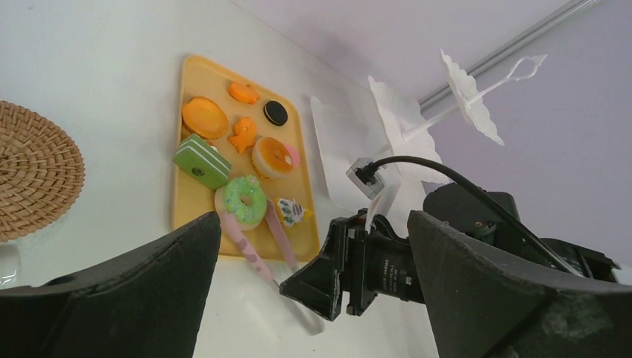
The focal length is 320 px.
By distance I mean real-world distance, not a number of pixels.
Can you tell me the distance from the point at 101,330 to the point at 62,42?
1.368 ft

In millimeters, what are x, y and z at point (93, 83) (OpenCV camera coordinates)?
(-253, -109, 357)

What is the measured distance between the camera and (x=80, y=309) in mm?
61

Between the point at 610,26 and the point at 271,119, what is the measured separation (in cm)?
78.9

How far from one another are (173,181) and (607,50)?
3.032 ft

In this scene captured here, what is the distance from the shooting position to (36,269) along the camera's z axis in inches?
10.10

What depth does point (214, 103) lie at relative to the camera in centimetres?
43.8

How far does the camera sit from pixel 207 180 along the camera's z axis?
1.285 ft

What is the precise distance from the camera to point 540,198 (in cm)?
74.4

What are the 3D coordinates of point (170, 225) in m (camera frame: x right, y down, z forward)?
(-0.162, 0.050, 0.350)

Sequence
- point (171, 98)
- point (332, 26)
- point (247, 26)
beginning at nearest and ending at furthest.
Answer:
1. point (171, 98)
2. point (247, 26)
3. point (332, 26)

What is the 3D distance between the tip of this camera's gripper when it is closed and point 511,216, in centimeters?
15.4

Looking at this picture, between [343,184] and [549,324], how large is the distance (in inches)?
22.26

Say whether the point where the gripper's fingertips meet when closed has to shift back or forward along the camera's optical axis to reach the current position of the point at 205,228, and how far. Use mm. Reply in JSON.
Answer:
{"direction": "back", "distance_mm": 21}

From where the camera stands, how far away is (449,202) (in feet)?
0.816

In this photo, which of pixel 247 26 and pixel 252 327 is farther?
pixel 247 26

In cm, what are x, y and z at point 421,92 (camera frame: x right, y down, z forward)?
(31.8, -27.0, 97.9)

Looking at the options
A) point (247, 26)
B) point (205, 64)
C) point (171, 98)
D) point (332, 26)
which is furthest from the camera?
point (332, 26)

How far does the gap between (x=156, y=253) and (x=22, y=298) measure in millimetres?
45

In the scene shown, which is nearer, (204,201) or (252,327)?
(252,327)

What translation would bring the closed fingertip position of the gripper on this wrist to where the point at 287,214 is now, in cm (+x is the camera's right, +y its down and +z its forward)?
(-3.9, 2.8, 28.2)

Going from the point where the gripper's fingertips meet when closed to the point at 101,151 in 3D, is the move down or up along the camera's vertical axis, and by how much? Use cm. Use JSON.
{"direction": "up", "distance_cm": 4.7}

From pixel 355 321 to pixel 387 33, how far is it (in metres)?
0.639

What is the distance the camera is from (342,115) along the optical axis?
0.746 m

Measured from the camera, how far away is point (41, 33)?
0.342 meters

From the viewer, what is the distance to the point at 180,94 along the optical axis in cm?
43.1

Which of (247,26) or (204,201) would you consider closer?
(204,201)
